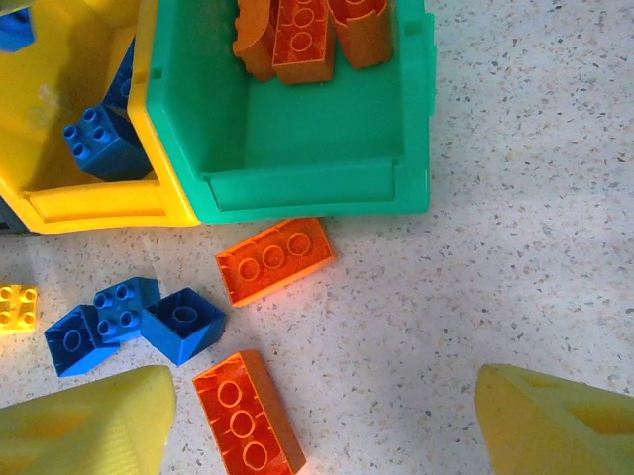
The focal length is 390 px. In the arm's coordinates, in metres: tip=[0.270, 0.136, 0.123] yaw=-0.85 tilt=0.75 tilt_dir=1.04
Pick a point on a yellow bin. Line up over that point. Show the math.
Yellow bin: at (57, 76)
Where the gripper would land: (386, 360)
Offset right in the picture: about -0.198 m
Offset up in the picture: about 0.178 m
Picture right, in the arm's axes = (cos(yaw), sin(yaw)) = (cos(-0.85), sin(-0.85)) = (0.660, -0.751)
Picture up, in the arm's axes = (-sin(yaw), cos(yaw)) = (0.751, 0.660)
Move = offset right * picture right + offset up * picture up = -0.198 * (0.660, -0.751) + 0.178 * (0.751, 0.660) = (0.003, 0.266) m
Goal = tip + move = (0.270, 0.136) + (0.003, 0.266) = (0.273, 0.402) m
Length of the move = sqrt(0.003^2 + 0.266^2) = 0.266 m
Already lined up (within 0.02 m)? 0.266 >= 0.02, so no
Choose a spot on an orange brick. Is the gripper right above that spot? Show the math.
Orange brick: at (293, 247)
Where the gripper would land: (386, 360)
Offset right in the picture: about -0.046 m
Offset up in the picture: about 0.059 m
Picture right, in the arm's axes = (cos(yaw), sin(yaw)) = (cos(-0.85), sin(-0.85)) = (0.660, -0.751)
Picture up, in the arm's axes = (-sin(yaw), cos(yaw)) = (0.751, 0.660)
Move = offset right * picture right + offset up * picture up = -0.046 * (0.660, -0.751) + 0.059 * (0.751, 0.660) = (0.014, 0.073) m
Goal = tip + move = (0.270, 0.136) + (0.014, 0.073) = (0.284, 0.209) m
Length of the move = sqrt(0.014^2 + 0.073^2) = 0.074 m
Lined up (within 0.02 m)? 0.074 >= 0.02, so no
